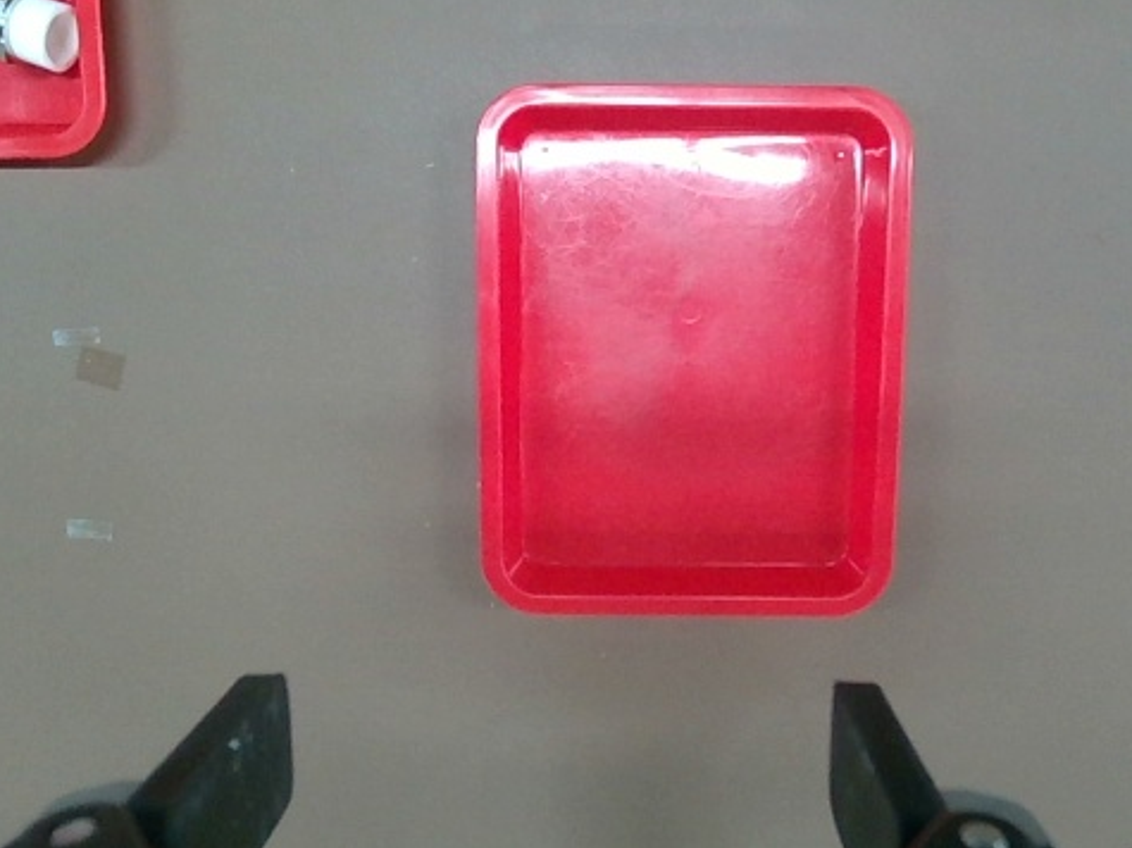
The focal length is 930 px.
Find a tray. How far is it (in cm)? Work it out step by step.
Pixel: (685, 365)
Opposite edges: (690, 612), (695, 88)
Size in pixels = √((695 − 690)² + (612 − 88)²) = 524 px
True size ≈ 32.7 cm
Depth = focal length × true size ÷ size in pixels = 930 × 32.7 ÷ 524 = 58.0 cm
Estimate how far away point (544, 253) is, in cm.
59.4
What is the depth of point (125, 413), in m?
0.611
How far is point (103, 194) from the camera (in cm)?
59.1
